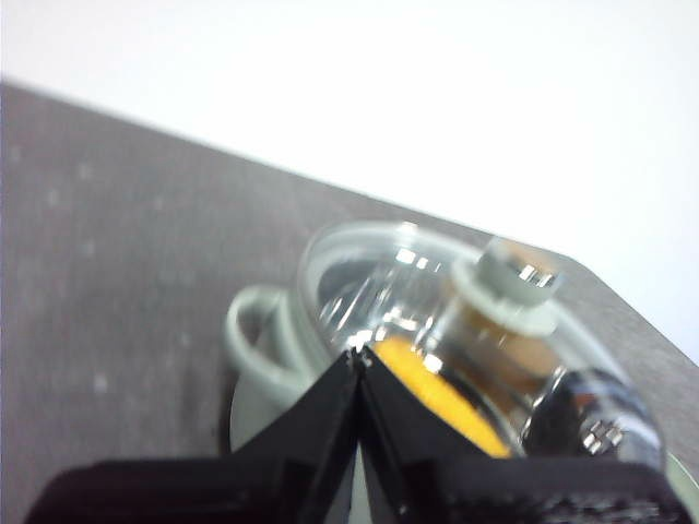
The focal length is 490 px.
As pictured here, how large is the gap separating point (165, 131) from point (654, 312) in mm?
1153

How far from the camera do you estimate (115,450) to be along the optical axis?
0.981 feet

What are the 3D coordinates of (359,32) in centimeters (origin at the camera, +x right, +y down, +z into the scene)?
(0.3, -33.7, 72.7)

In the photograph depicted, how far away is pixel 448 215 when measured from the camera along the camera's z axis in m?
0.96

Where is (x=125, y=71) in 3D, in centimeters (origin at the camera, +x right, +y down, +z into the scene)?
(-31.1, -25.6, 66.7)

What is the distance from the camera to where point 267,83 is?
0.73 m

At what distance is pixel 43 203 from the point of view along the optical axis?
0.48 m

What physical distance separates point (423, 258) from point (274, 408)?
18.3 cm

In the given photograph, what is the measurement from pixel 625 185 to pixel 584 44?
334mm

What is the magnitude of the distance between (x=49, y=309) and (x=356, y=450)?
33.8 cm

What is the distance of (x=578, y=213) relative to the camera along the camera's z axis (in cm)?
104.7

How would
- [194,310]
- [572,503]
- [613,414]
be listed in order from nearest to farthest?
[572,503]
[613,414]
[194,310]

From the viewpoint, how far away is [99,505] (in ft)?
0.17

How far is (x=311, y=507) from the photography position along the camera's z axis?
0.235 feet

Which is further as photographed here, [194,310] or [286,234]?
[286,234]

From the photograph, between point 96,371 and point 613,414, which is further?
point 96,371

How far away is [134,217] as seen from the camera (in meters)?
0.52
